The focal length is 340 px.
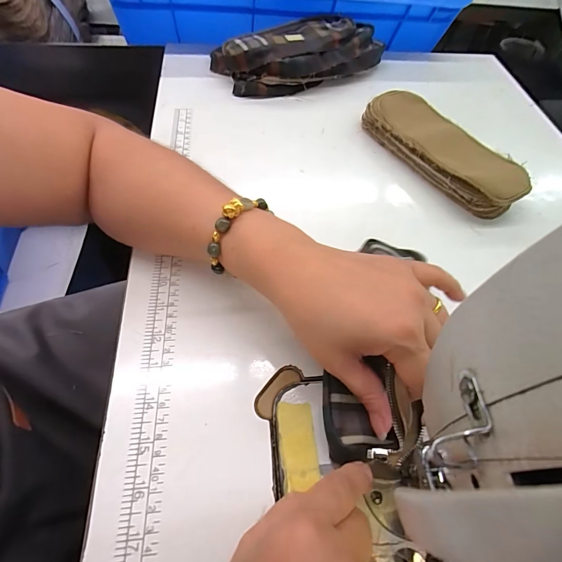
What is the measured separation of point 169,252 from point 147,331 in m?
0.067

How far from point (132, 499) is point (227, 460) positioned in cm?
6.0

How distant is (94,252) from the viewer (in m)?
0.911

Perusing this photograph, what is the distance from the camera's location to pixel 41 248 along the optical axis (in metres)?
0.705

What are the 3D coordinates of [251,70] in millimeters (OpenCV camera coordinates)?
(-38, -270, 436)

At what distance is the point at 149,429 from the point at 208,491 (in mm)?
56

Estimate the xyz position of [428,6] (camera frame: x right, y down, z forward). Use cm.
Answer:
(21.0, -39.1, 48.3)

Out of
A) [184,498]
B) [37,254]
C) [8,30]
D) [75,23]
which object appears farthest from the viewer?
[37,254]

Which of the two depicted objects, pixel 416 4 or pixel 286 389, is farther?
pixel 416 4

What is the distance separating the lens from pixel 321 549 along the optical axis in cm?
14.0

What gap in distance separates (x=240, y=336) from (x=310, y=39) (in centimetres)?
41.1

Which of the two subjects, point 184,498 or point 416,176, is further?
point 416,176

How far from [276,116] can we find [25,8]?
37.7cm

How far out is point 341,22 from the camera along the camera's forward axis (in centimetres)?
47.1

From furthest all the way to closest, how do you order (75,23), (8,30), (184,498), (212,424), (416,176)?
1. (75,23)
2. (8,30)
3. (416,176)
4. (212,424)
5. (184,498)

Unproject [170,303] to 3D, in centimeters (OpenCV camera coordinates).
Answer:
(-9.1, 1.8, 28.1)

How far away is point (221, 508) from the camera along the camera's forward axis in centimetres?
20.6

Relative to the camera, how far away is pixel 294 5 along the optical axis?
471mm

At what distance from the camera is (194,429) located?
231 millimetres

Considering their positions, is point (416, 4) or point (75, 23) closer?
point (416, 4)

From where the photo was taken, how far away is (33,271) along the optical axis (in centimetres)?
68.6

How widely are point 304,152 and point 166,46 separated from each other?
0.917ft

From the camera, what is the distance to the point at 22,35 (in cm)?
48.1
